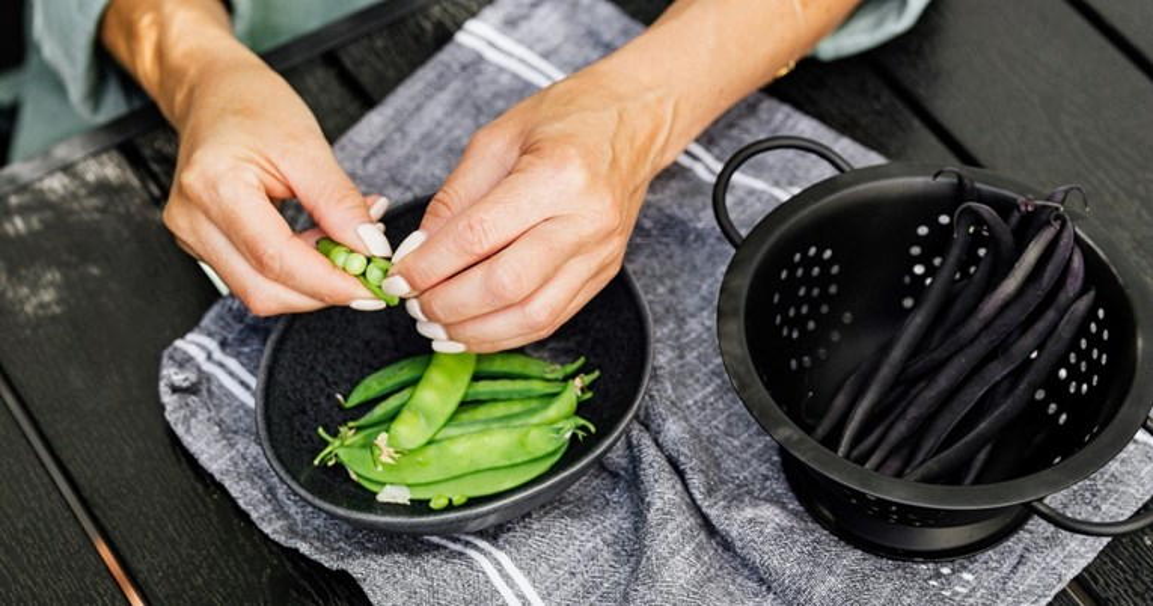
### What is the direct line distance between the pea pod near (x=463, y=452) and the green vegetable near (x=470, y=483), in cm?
Between the pea pod near (x=463, y=452) and the green vegetable near (x=470, y=483), the distance is 1.4cm.

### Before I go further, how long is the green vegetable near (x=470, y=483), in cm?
The longest measurement of the green vegetable near (x=470, y=483) is around 8.6cm.

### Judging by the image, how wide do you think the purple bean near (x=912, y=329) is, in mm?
The real width of the purple bean near (x=912, y=329) is roughly 9mm.

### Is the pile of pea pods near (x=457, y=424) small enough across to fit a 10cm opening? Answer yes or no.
Yes.

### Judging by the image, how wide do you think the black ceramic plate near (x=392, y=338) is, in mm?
To fit around the black ceramic plate near (x=392, y=338), the fingers should spread 185mm.

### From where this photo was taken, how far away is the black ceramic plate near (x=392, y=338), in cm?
The black ceramic plate near (x=392, y=338) is at a depth of 94.5cm.

